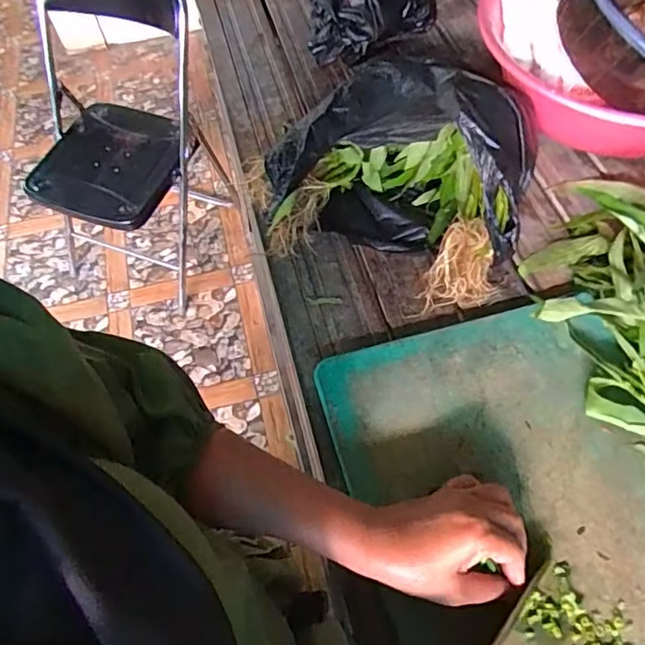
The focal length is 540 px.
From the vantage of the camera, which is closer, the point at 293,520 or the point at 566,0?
the point at 293,520

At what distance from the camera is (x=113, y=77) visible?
7.673 ft

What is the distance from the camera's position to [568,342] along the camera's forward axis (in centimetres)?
52.4

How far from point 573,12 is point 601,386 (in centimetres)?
39.5

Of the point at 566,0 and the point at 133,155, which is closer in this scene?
the point at 566,0

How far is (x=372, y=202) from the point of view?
61.4 cm

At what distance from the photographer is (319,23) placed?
29.29 inches

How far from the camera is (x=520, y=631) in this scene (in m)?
0.404

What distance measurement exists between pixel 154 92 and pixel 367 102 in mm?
1946

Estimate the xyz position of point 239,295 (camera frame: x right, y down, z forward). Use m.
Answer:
(-0.261, -0.084, 1.681)

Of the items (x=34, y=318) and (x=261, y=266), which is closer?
(x=34, y=318)

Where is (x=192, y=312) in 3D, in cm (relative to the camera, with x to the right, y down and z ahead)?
(-40.3, -3.2, 166.9)

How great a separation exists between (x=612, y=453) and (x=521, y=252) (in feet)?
0.751

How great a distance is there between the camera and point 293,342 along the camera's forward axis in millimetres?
555

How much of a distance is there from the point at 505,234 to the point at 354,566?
1.181 feet

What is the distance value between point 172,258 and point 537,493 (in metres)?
1.511

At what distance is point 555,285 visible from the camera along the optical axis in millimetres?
580

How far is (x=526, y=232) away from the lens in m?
0.609

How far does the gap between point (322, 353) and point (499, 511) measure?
0.220 meters

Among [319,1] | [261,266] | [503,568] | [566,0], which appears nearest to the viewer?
[503,568]

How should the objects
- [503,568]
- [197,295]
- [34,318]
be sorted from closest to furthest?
[34,318] → [503,568] → [197,295]

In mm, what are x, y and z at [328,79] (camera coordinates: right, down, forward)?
(8, -351, 779)

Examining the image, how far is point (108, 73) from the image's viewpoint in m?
2.360
